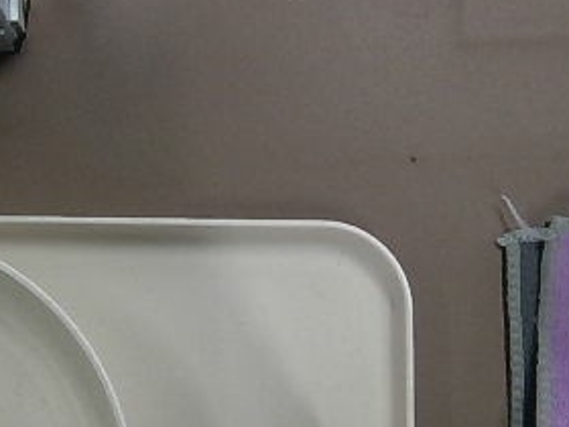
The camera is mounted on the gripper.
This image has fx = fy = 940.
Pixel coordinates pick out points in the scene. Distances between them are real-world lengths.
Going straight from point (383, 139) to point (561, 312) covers 0.10 m.
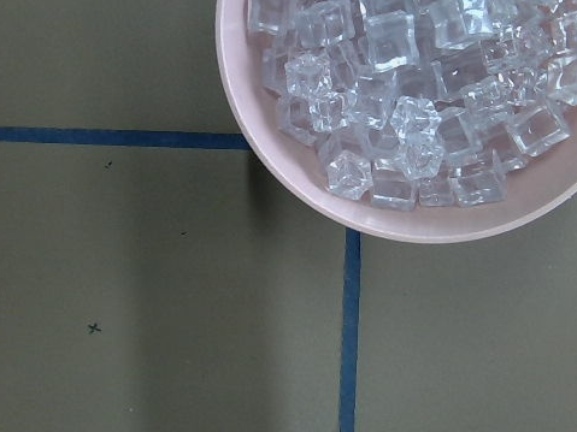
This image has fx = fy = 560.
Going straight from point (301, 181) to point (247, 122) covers 0.04 m.
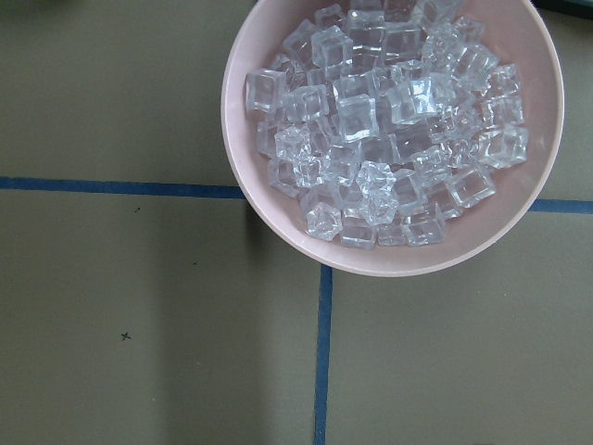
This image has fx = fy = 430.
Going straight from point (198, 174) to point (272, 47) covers 0.12 m.
